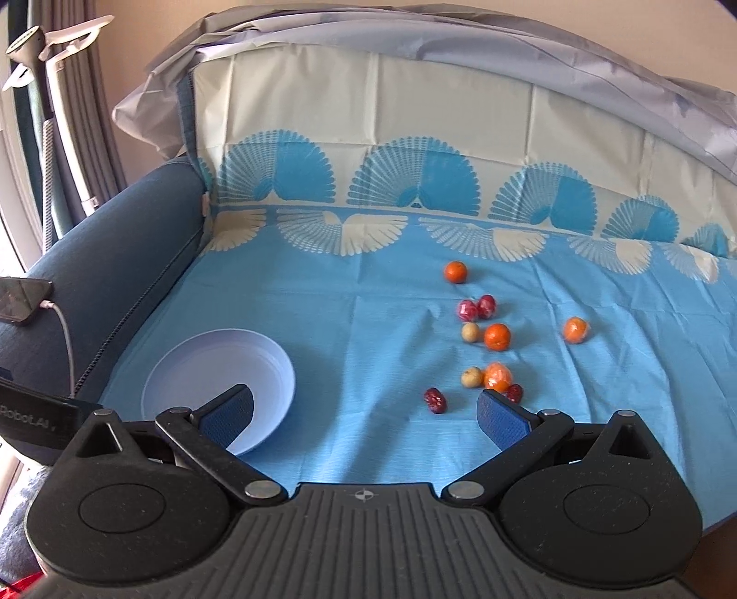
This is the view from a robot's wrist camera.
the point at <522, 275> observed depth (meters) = 0.562
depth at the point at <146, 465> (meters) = 0.057
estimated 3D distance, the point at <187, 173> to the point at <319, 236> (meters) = 0.333
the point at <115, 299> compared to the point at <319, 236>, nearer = point at <115, 299>
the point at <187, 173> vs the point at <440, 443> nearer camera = point at <440, 443>
